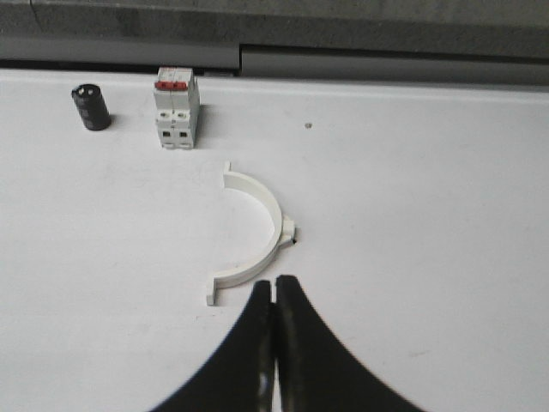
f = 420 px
Along the viewing direction, how far away is pixel column 425, row 199? A rough figure will do. About 44 centimeters.
In this photo, does pixel column 87, row 281 lie less than 30 centimeters from the point the shot was taken from? No.
How far away does pixel column 250, row 199 sit from the point where this was shot? A rough figure will do. About 43 centimeters.
What is the depth value of pixel column 75, row 396? A rough figure will do. About 31 centimeters.
I need the depth offset of pixel column 29, row 55 relative to pixel column 377, row 399, please. A rough figure will do. About 48 centimeters.
